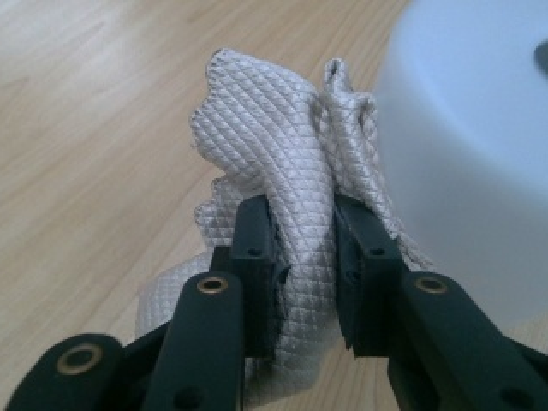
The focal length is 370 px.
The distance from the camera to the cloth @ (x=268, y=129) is 89 millimetres.
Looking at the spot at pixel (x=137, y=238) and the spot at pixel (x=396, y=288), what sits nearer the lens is the spot at pixel (x=396, y=288).
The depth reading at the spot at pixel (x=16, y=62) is 249 millimetres.
